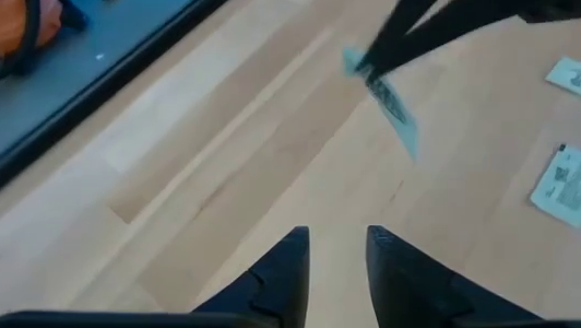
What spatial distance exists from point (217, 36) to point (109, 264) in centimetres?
28.1

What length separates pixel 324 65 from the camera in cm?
37.1

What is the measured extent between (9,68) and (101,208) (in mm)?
2297

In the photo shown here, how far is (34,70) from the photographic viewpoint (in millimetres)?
2046

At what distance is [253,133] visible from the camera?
0.335 metres

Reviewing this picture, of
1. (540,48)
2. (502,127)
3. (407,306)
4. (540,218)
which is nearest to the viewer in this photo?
(407,306)

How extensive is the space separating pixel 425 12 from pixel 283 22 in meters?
0.309

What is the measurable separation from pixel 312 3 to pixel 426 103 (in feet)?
0.663

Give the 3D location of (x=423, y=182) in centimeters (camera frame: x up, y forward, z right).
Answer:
(-1.4, 27.8, 10.5)

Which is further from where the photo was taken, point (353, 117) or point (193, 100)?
point (193, 100)

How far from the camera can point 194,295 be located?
0.258 m

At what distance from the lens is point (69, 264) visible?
290mm

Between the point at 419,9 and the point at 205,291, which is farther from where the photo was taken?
the point at 205,291

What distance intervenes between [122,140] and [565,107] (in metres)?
0.406

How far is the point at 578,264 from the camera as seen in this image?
226 mm

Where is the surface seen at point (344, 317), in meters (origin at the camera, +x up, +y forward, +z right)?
(-0.103, 0.232, 0.036)

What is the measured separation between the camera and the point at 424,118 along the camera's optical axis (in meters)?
0.312

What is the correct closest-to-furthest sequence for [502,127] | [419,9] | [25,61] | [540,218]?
[419,9], [540,218], [502,127], [25,61]

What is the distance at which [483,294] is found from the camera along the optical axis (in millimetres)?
64

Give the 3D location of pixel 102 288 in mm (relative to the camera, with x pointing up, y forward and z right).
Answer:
(-98, 274, -148)

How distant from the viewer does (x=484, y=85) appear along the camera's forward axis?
321 millimetres

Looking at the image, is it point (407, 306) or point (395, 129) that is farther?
point (395, 129)

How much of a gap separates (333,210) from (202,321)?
24.8cm
